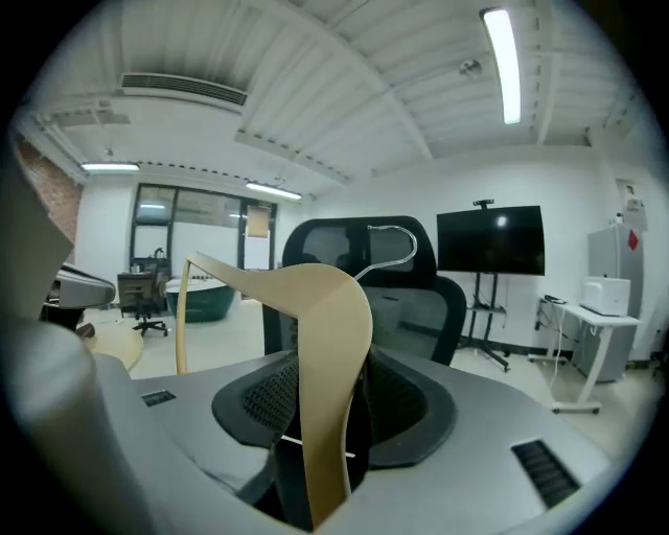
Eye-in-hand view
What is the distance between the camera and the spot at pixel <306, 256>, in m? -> About 0.396 m.
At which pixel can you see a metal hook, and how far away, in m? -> <414, 248>, 0.351 m
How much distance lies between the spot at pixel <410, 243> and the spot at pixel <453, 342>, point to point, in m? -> About 0.273 m.
